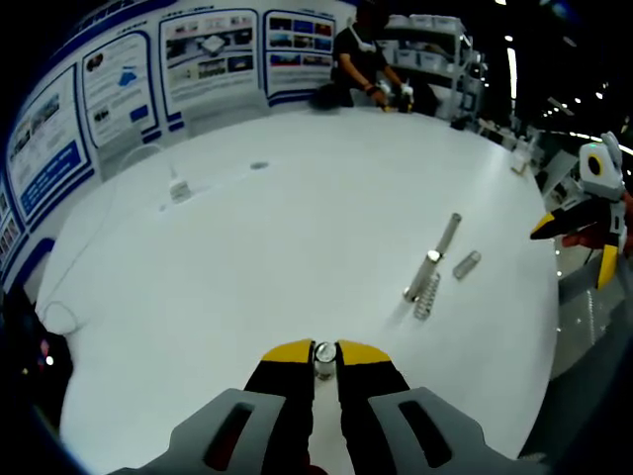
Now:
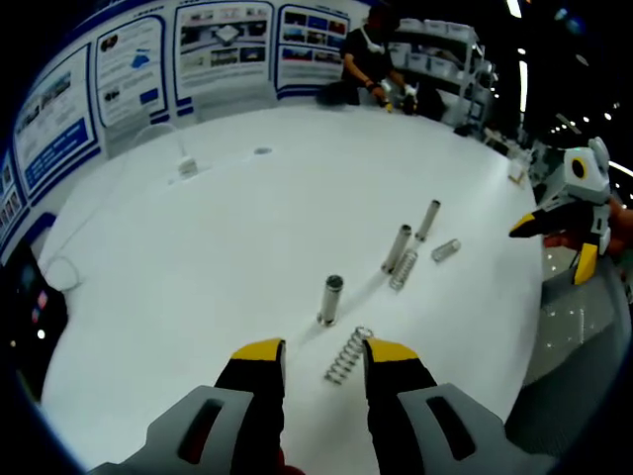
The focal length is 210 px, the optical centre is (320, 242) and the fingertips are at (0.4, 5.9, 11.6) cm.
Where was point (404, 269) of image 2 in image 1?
[427, 294]
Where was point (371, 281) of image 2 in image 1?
[394, 311]
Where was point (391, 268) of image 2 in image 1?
[414, 296]
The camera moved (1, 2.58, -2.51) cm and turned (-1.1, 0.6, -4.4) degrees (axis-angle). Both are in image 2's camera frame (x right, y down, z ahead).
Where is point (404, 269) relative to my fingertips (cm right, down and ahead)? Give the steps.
Same point in image 1: (427, 294)
Lens distortion: too large to triangulate
Depth: about 20.8 cm
Right of the camera: about 8.8 cm
Down from the camera: about 2.8 cm
From the fingertips = (right, down, depth) - fingertips = (8.8, 2.8, 20.8) - (0.4, 5.9, 11.6) = (8.4, -3.1, 9.2) cm
Is that point where the fingertips would close? no
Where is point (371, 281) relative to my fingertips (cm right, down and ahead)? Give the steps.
Same point in image 1: (394, 311)
Lens distortion: too large to triangulate
Depth: about 20.5 cm
Right of the camera: about 5.1 cm
Down from the camera: about 3.9 cm
From the fingertips = (right, down, depth) - fingertips = (5.1, 3.9, 20.5) - (0.4, 5.9, 11.6) = (4.7, -2.0, 8.9) cm
Is that point where the fingertips would close? no
